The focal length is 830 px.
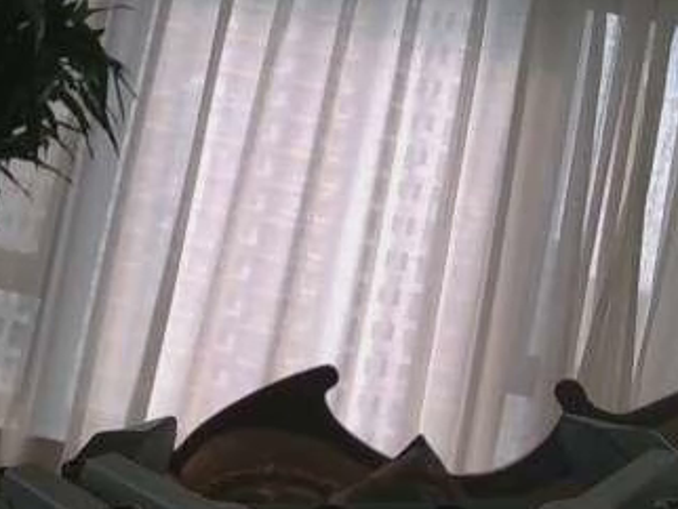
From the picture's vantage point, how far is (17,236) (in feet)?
8.251

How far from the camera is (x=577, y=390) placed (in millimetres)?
1886

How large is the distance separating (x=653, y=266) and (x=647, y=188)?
0.773ft

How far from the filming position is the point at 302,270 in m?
2.489

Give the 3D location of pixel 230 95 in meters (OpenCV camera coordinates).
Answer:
(-0.333, -0.487, 2.533)

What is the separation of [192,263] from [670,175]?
4.827ft

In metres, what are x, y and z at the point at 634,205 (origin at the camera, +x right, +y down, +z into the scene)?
(0.887, -0.149, 2.498)

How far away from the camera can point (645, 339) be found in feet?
8.090

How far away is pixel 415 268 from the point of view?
2.488m

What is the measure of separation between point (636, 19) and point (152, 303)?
5.625 ft

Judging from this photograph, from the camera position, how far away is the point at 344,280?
8.157 ft

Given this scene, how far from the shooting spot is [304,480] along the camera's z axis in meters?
1.637

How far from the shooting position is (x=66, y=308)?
2.490 metres

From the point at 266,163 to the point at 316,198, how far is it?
18.9 cm

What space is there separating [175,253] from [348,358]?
606mm

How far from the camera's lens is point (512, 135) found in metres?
2.520

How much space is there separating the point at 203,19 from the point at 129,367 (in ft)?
3.564

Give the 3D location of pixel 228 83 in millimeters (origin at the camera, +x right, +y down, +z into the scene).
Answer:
(-340, -527, 2537)
